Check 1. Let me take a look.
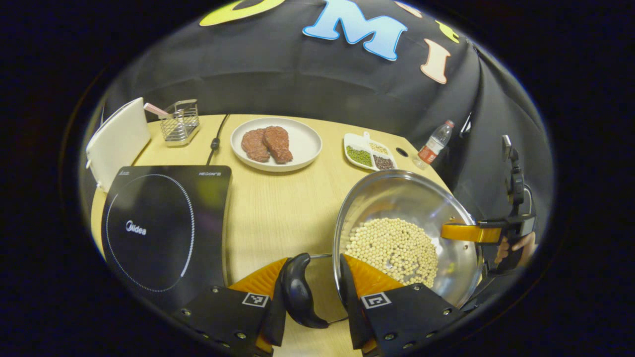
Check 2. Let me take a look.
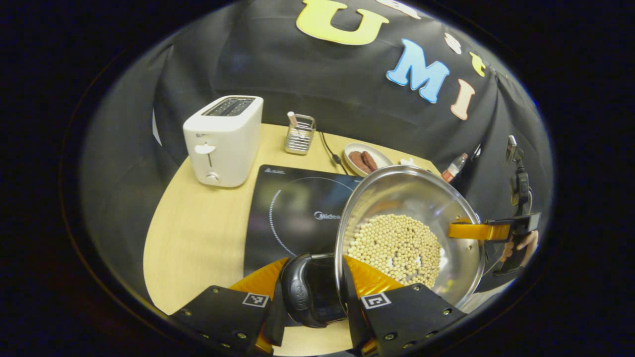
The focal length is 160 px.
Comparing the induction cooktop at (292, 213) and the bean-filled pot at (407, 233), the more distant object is the induction cooktop.
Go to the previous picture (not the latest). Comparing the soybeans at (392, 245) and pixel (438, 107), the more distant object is pixel (438, 107).
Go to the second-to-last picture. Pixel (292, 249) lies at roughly 214 millimeters from the camera.
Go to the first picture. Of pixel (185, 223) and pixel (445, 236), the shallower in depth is pixel (185, 223).
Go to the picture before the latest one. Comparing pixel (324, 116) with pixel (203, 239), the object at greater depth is pixel (324, 116).
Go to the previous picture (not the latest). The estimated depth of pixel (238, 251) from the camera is 187 millimeters.
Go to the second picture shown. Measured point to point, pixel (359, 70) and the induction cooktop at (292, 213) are 607 millimeters apart.
